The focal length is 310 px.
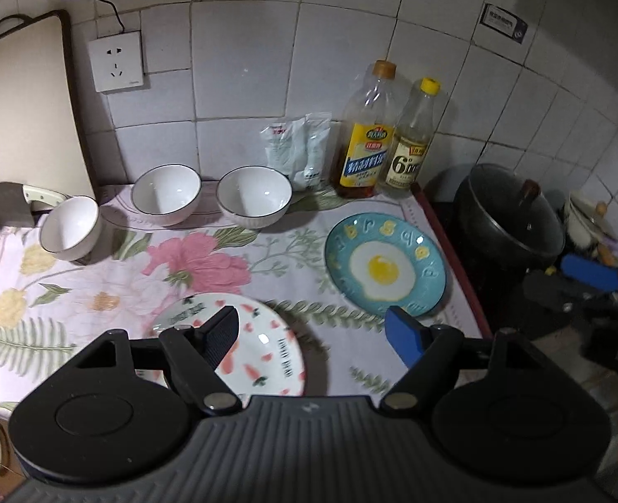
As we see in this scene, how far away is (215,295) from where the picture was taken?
1.234ft

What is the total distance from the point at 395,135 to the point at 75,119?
554 millimetres

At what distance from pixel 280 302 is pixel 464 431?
390mm

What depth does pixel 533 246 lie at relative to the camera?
1.496 feet

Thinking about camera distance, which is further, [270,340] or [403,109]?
[403,109]

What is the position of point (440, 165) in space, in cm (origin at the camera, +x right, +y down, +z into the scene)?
(29.3, -18.9, 62.7)

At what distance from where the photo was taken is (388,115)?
0.463 m

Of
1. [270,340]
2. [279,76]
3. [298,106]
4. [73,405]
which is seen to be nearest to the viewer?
[73,405]

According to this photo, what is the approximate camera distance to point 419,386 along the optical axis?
0.067 metres

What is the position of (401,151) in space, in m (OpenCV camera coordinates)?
(0.166, -0.178, 0.517)

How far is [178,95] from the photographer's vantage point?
1.357 feet

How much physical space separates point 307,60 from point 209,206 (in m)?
0.295

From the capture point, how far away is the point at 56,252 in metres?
0.346

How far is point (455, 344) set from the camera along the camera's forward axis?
0.286 feet

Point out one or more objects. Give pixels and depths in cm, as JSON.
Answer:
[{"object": "fried-egg design", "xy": [384, 265], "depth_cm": 48.7}]

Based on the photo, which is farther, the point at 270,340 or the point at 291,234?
the point at 291,234

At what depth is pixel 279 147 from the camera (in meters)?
0.488

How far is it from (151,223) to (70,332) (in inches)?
9.04
